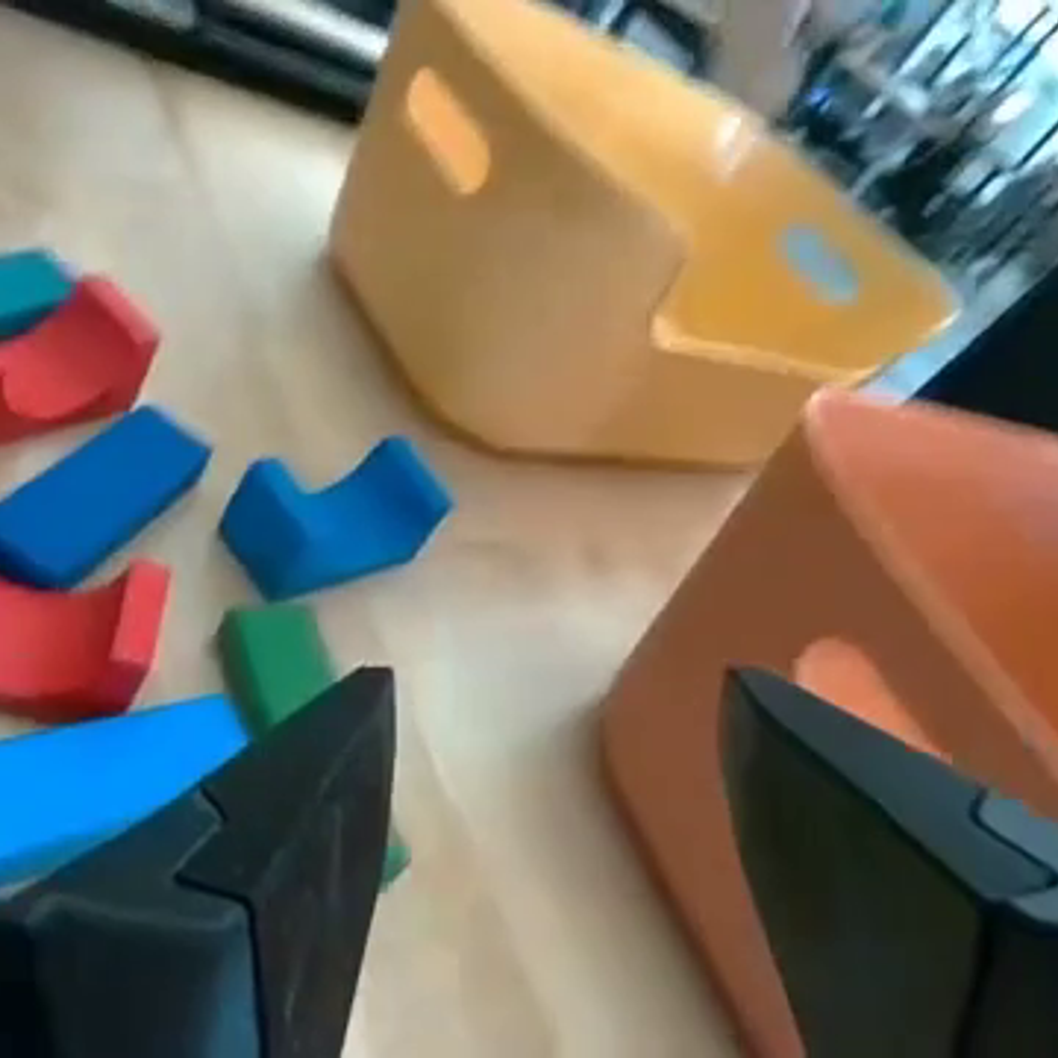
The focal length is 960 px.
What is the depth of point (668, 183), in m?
0.527
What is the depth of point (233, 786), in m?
0.074
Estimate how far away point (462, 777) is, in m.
0.259
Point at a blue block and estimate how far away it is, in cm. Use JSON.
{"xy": [304, 539], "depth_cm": 25.2}
